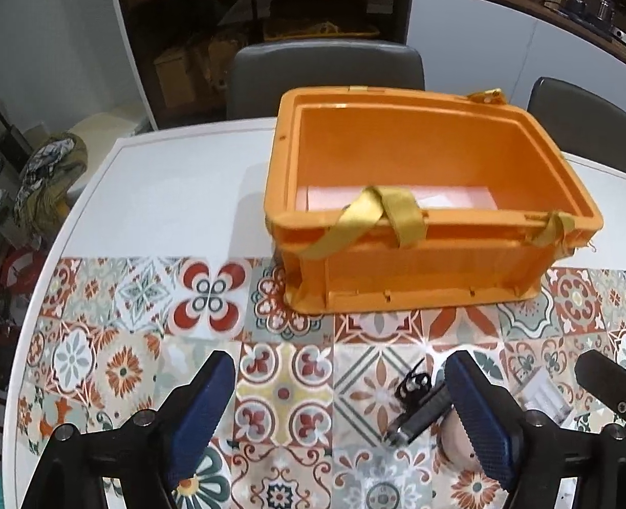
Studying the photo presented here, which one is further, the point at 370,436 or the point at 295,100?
the point at 295,100

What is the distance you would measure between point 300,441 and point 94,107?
5.641 ft

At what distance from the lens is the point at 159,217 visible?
41.0 cm

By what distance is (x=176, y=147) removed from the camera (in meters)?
0.505

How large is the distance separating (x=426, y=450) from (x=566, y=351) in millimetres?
211

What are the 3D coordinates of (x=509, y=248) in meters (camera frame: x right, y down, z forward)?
(0.156, -0.007, 0.217)

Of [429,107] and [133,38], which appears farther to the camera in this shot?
[133,38]

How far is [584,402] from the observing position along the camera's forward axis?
229mm

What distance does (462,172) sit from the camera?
1.224ft

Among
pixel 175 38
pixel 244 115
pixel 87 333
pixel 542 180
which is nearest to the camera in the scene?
pixel 542 180

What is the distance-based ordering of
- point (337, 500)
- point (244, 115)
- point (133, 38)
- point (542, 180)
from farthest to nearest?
point (133, 38) → point (244, 115) → point (542, 180) → point (337, 500)

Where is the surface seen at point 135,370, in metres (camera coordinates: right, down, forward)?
(-0.196, 0.122, 0.288)

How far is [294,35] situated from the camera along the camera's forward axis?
32.45 inches

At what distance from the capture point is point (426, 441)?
0.781 feet

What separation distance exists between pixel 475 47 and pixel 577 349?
84.1 cm

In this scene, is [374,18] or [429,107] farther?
[374,18]

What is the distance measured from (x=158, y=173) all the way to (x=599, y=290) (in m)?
0.704

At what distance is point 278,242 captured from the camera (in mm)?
222

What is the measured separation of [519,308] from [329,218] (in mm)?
266

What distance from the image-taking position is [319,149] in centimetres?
35.4

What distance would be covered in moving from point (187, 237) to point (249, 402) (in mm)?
223

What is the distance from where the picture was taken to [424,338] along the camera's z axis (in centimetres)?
29.7

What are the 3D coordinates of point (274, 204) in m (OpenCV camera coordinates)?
(-0.026, -0.034, 0.207)
